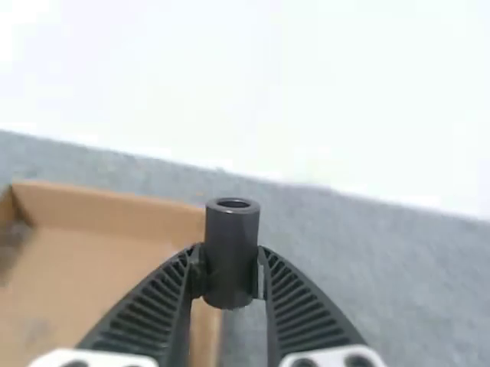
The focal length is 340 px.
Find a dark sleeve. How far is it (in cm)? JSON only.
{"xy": [233, 237], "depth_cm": 11.2}
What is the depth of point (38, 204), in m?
0.270
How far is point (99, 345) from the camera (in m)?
0.075
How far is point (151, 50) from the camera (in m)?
0.339
